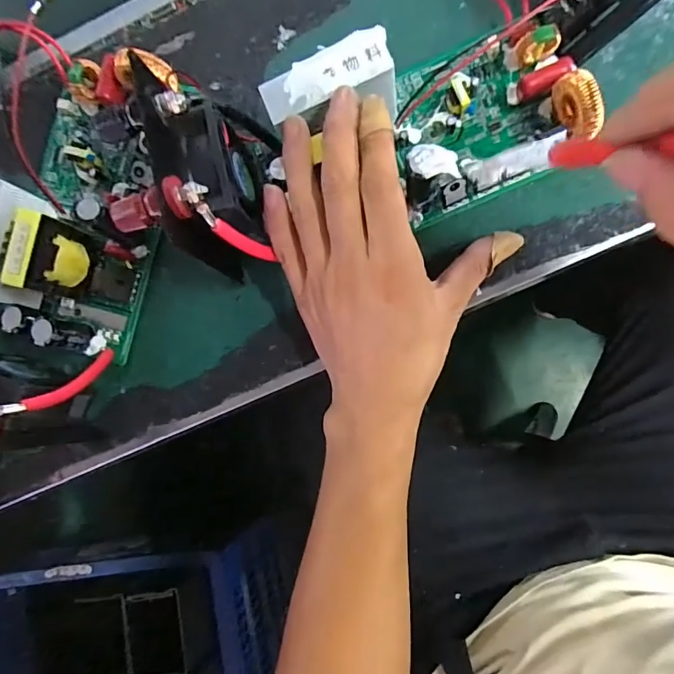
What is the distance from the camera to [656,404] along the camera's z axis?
414 millimetres

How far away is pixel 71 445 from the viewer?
31.7 centimetres

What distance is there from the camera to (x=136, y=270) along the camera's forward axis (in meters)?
0.320

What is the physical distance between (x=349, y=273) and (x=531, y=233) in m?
0.122

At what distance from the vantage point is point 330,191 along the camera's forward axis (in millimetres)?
238

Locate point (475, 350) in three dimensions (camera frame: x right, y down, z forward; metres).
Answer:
(0.289, 0.029, 0.953)

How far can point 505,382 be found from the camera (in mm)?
954

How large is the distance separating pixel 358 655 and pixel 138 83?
0.326m

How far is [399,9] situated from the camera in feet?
1.023

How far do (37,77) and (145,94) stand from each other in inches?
7.14

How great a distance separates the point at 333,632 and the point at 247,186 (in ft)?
0.872

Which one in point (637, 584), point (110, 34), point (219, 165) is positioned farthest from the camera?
point (110, 34)

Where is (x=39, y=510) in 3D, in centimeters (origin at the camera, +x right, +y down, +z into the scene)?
(-56.8, 33.4, 90.9)

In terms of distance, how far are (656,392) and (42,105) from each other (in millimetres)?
557

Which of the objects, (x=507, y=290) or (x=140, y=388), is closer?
(x=507, y=290)

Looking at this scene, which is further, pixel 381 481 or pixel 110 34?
pixel 110 34

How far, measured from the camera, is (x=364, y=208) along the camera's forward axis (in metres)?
0.238

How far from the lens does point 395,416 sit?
25.4 centimetres

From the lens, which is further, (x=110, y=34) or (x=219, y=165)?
(x=110, y=34)

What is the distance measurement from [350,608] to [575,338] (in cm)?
83.3

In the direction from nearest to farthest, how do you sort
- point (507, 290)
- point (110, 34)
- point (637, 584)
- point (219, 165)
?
1. point (219, 165)
2. point (507, 290)
3. point (637, 584)
4. point (110, 34)

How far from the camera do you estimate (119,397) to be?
0.317 meters

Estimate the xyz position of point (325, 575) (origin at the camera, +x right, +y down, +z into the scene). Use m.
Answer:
(-0.006, 0.143, 0.272)
